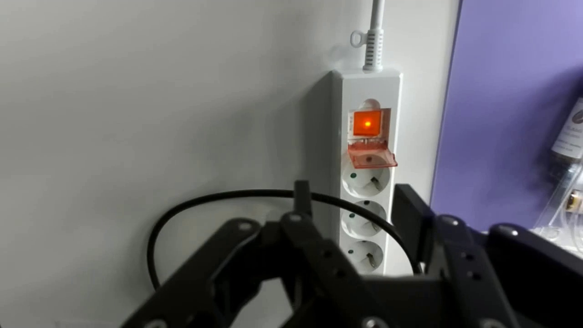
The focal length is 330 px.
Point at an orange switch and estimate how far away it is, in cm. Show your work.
Pixel: (367, 119)
Opposite edges: (353, 123), (380, 123)
Size in pixels = 380 - 353 = 27 px
Real size ≈ 2.1 cm
Distance from the camera = focal length × real size / size in pixels = 330 × 2.1 / 27 = 25.7 cm
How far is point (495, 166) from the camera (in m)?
0.33
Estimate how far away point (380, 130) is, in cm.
26.5
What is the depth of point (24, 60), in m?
0.27
